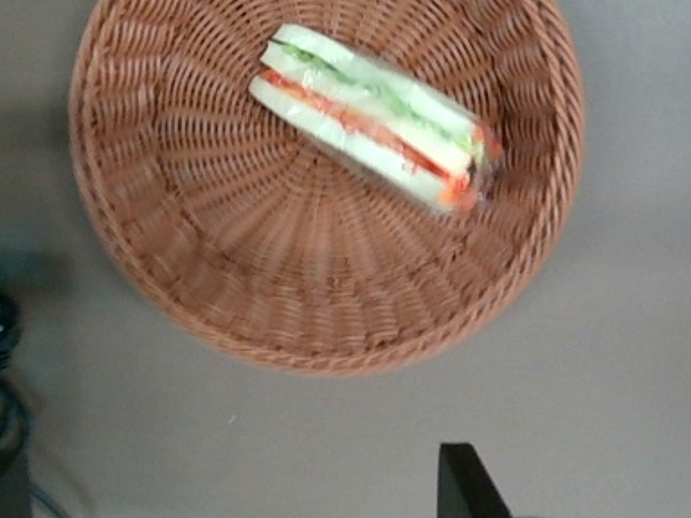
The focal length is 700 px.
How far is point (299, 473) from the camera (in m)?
0.527
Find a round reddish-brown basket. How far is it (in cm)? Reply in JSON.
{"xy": [189, 259], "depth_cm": 45.0}
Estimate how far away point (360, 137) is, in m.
0.354
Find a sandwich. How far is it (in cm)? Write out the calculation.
Position in the image: (380, 117)
Endpoints: (350, 160), (401, 73)
Apparent span = sqrt((401 - 350)^2 + (160 - 73)^2) = 101 px
Actual span: about 5.1 cm
Depth = focal length * actual span / apparent span = 700 * 5.1 / 101 = 35.3 cm
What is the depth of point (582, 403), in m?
0.502
